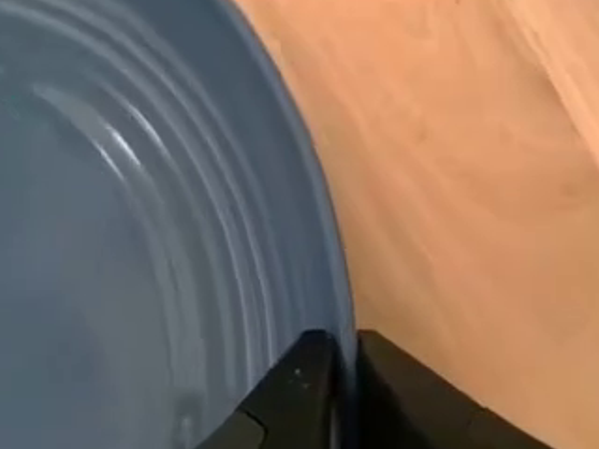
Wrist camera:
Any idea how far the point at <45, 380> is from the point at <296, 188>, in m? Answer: 0.076 m.
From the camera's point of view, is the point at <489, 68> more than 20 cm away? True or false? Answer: False.
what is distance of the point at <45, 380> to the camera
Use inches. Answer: 5.5 in.
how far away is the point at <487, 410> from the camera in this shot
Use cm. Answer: 7.3 cm.
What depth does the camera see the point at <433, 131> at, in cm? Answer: 14.6 cm.
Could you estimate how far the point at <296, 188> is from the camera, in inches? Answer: 4.7 in.
